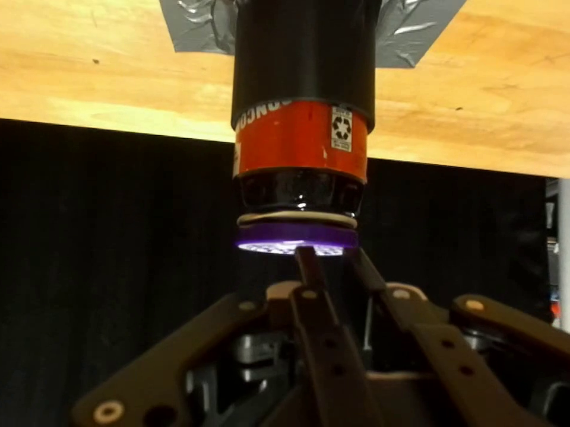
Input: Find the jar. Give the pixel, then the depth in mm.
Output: (294, 142), 206 millimetres
